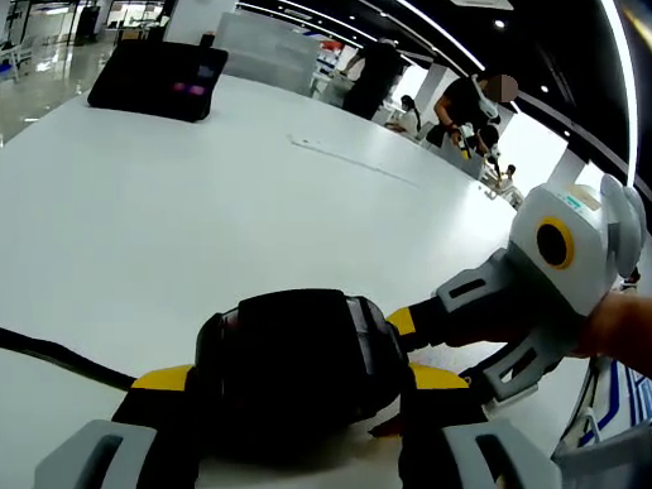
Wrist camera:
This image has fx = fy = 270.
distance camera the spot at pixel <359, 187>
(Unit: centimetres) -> 43 cm.
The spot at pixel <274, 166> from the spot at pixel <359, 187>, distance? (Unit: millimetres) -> 144 mm.
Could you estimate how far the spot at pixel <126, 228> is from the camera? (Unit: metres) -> 0.18 m.
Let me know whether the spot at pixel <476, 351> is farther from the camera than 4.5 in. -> Yep.
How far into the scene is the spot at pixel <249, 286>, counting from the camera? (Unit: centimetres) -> 19 cm.
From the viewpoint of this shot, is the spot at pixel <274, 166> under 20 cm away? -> Nope.
